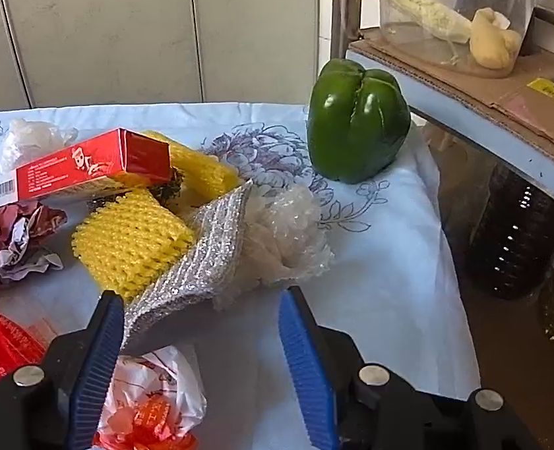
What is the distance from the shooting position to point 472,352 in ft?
0.656

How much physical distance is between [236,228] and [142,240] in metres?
0.046

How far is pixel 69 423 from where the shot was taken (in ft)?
0.211

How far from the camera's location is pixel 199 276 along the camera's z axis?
16.3 centimetres

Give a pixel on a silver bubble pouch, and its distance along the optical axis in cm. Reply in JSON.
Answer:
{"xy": [199, 274], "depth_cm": 16.5}

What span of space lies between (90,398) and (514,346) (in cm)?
72.0

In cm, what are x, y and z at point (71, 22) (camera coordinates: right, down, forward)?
(-38.2, -39.1, 63.5)

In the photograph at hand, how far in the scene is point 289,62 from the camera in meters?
1.035

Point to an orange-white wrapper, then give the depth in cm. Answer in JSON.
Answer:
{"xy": [153, 425], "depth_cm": 13.6}

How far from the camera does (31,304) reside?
0.702ft

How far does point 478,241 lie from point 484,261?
39mm

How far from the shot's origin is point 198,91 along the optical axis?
91.7cm

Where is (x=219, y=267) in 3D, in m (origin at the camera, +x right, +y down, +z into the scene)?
(-0.023, 0.018, 0.166)

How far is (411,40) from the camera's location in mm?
453

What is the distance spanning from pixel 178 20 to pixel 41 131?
0.624 m

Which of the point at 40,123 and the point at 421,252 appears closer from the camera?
the point at 421,252

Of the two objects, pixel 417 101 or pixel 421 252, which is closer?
pixel 421 252

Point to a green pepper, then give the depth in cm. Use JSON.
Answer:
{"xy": [357, 128], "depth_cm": 27.0}

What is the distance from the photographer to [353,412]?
0.252 feet

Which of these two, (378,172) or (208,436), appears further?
(378,172)
